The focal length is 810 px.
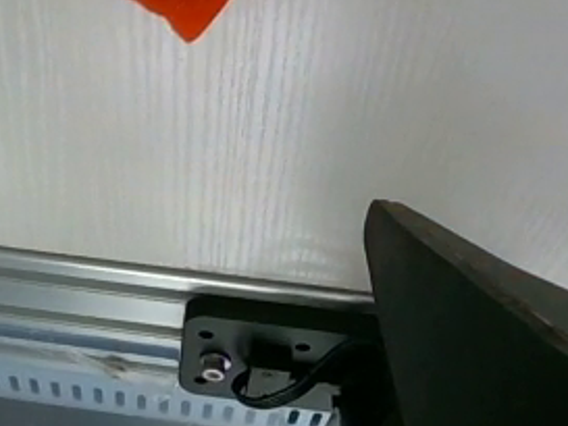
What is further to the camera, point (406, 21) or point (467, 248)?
point (406, 21)

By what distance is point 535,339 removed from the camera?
0.307ft

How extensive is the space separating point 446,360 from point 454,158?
162 mm

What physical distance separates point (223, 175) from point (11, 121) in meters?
0.075

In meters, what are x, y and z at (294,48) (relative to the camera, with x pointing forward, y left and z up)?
(0.239, -0.003, 0.048)

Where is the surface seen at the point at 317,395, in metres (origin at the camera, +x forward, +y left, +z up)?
(0.384, -0.013, -0.082)

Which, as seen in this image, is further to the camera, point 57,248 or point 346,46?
point 57,248

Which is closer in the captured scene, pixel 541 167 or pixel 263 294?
pixel 541 167

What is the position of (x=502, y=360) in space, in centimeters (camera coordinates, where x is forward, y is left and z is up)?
(10.2, -2.5, -1.7)

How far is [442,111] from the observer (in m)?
0.257

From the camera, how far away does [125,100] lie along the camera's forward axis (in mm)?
256

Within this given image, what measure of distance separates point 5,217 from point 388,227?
0.672ft

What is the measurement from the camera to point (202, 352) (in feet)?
1.224

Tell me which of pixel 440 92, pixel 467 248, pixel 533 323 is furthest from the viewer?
pixel 440 92

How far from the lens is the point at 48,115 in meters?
0.262

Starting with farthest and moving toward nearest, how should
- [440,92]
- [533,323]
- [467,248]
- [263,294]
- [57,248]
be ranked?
[263,294] → [57,248] → [440,92] → [467,248] → [533,323]

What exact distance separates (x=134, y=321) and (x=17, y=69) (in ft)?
0.483

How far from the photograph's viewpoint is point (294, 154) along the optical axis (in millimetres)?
275

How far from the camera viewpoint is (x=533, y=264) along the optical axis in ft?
1.043

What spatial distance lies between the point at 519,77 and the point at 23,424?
32.9 cm

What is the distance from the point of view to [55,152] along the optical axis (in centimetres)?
27.7

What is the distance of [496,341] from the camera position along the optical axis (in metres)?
0.103

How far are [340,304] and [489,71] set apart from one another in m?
0.135
